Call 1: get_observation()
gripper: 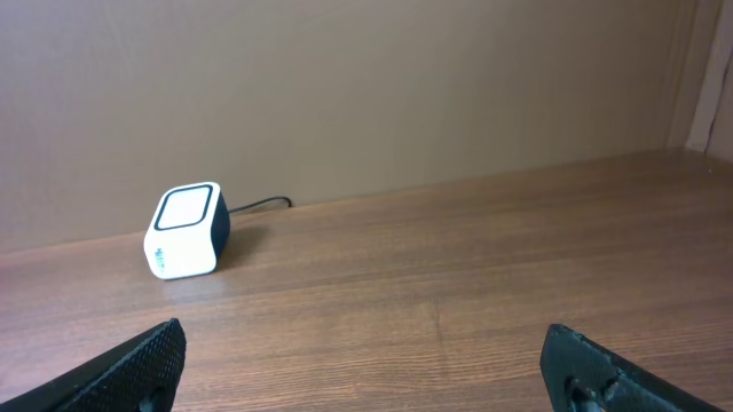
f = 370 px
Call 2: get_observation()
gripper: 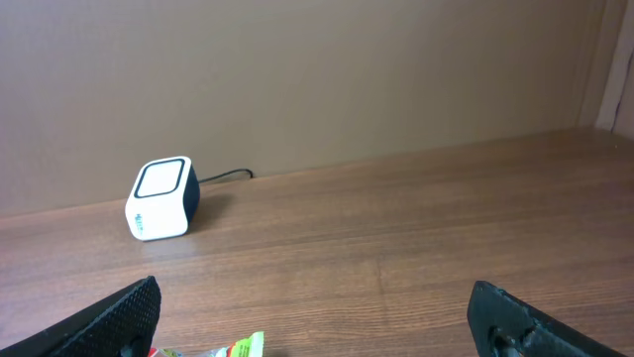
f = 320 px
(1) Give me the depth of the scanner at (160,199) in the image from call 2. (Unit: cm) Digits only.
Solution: 47.0
